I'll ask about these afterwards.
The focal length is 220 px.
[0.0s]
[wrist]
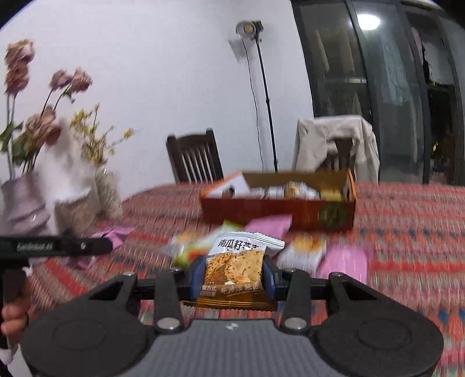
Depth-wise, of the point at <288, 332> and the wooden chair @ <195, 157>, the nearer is the point at <288, 332>.
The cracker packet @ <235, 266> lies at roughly 12cm from the camera.
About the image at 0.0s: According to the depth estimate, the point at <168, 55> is 96cm from the camera.
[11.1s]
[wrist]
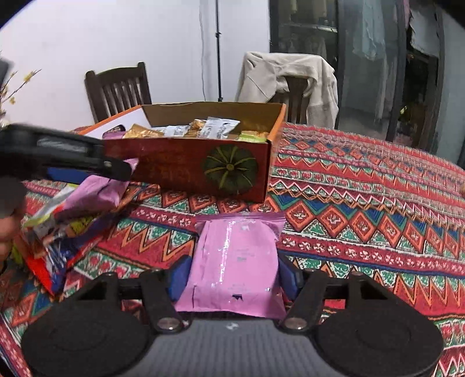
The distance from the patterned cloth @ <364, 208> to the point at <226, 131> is 24cm.
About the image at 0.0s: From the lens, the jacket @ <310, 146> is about 123cm away.
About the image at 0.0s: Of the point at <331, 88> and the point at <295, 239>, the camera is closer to the point at <295, 239>.
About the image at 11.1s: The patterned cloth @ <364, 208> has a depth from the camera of 22cm.
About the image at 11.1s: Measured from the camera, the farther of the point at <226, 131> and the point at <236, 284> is the point at <226, 131>.
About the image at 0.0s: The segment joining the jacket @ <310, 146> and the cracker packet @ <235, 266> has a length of 128cm.
